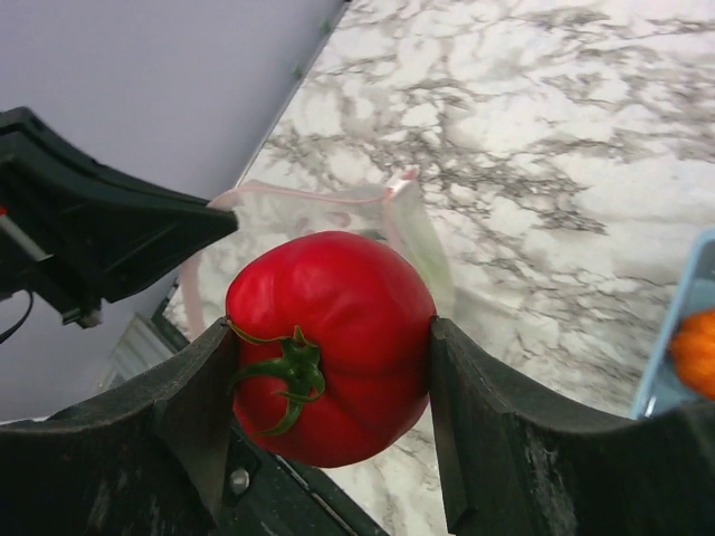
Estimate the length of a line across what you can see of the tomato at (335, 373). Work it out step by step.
True size: about 7.4 cm
Edge pixels: (324, 232), (343, 465)
Size in the image = sqrt((343 - 324)^2 + (465 - 232)^2) = 234 px
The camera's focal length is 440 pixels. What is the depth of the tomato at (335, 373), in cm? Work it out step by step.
Depth = focal length * true size / size in the image = 440 * 7.4 / 234 = 13.9 cm
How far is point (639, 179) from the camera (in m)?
0.44
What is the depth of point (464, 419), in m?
0.09
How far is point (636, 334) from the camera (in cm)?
39.8
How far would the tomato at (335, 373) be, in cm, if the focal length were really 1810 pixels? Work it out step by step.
Depth = focal length * true size / size in the image = 1810 * 7.4 / 234 = 57.2 cm
